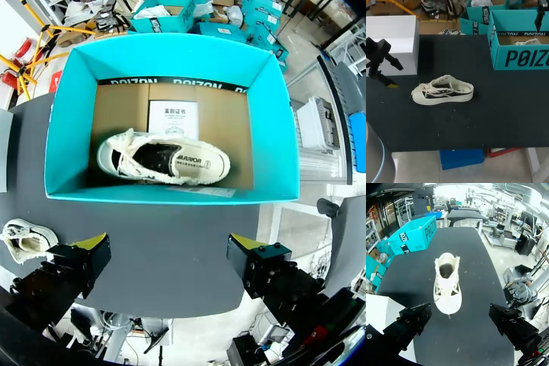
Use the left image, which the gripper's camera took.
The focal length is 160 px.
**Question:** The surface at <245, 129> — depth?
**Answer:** 358 mm

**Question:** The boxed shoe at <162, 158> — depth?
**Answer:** 266 mm

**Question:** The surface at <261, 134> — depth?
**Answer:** 319 mm

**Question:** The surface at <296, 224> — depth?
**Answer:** 1097 mm

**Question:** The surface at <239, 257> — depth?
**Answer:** 95 mm

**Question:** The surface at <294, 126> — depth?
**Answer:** 214 mm

